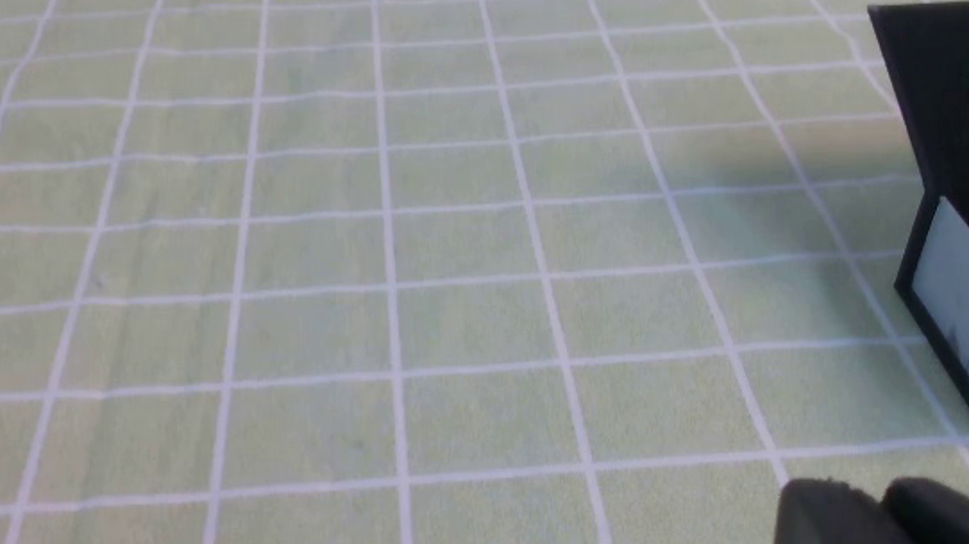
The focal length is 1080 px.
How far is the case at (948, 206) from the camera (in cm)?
31.3
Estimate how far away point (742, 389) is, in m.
0.312
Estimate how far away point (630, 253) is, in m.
0.360
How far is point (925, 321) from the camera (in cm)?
32.7
